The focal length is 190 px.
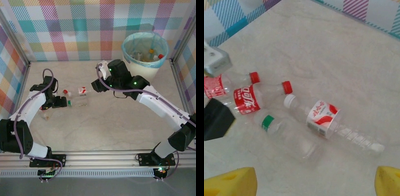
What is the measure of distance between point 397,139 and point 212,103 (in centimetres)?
35.0

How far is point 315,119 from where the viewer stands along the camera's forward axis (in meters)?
0.366

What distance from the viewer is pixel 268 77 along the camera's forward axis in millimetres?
516

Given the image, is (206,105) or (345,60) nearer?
(206,105)

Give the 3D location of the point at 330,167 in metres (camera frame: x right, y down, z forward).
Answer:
(0.057, 0.139, 0.372)

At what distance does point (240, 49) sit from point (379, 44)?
0.405 metres

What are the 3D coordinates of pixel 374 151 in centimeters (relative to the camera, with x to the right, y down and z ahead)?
(13.6, 9.9, 34.5)

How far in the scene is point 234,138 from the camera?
1.442 feet

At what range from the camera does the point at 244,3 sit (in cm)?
67.2

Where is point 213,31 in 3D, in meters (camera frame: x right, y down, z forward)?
(-0.289, -0.218, 0.648)

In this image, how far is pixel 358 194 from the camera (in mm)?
339

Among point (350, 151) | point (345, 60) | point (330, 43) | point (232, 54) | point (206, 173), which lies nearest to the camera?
point (350, 151)

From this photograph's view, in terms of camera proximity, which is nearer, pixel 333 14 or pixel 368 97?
pixel 368 97

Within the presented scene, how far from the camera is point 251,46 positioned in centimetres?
59.0

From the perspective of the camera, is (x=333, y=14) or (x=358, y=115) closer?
(x=358, y=115)

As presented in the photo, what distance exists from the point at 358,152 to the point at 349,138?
0.041m

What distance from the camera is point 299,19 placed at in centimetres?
62.3

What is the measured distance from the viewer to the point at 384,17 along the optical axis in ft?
1.750

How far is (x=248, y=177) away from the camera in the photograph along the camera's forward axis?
8.3cm

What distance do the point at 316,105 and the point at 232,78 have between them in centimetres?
23.2

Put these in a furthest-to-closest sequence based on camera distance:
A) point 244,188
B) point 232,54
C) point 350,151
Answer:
point 232,54
point 350,151
point 244,188

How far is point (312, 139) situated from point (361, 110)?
0.473 feet

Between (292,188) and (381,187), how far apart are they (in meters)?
0.316
